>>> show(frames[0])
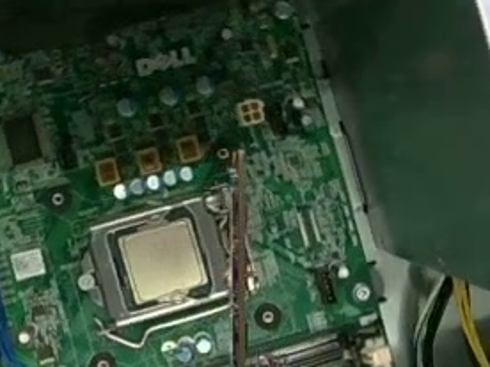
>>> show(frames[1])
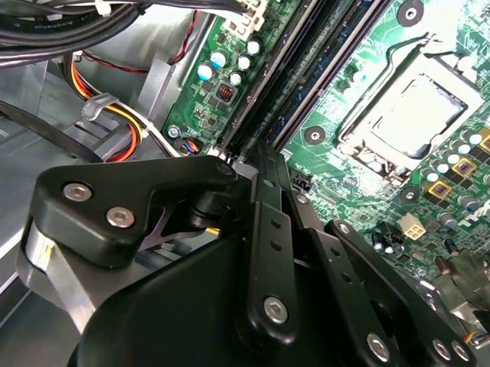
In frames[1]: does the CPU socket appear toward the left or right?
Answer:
right
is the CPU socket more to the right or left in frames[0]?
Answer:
left
